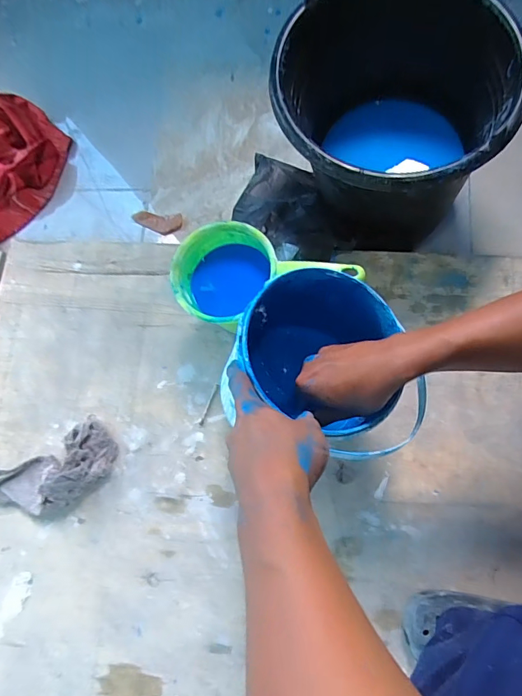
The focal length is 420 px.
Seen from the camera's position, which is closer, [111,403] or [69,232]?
[111,403]

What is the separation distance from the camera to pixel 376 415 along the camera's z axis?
401 millimetres

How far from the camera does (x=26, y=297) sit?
759 millimetres

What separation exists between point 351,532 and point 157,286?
470mm

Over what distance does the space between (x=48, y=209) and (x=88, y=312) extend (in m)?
0.306

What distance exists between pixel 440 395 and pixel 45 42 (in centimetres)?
108.7

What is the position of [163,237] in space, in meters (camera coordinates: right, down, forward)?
(-0.159, -0.196, 0.840)

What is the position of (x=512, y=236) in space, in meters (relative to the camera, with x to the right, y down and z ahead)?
(0.444, -0.195, 0.678)

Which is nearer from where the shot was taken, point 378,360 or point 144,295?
point 378,360

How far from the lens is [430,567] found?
1.678ft

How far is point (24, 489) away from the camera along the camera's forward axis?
65.7 cm

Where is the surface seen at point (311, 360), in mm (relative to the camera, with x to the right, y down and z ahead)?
(57, 15, 426)

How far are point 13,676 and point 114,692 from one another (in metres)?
0.134

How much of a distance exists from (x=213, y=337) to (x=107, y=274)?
20.4 cm

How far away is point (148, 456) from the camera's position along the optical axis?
64.6cm

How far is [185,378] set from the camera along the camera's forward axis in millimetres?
666

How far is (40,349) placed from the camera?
0.725m

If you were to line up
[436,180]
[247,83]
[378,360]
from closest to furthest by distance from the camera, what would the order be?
[378,360] < [436,180] < [247,83]

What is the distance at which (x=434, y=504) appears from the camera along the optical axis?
0.533 m

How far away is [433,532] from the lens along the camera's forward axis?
20.61 inches

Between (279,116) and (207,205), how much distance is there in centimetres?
30.7

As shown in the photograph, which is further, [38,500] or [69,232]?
[69,232]

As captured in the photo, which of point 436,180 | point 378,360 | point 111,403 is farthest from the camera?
point 111,403
